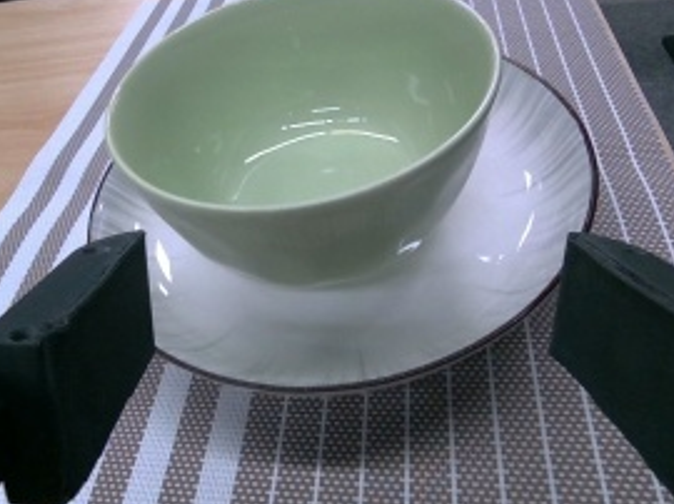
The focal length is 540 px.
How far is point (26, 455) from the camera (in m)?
0.066
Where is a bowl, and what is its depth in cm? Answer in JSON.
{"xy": [295, 113], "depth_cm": 22.9}
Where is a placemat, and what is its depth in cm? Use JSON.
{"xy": [480, 447], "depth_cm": 15.5}
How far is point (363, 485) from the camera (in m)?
0.154
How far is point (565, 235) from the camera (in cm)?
16.7
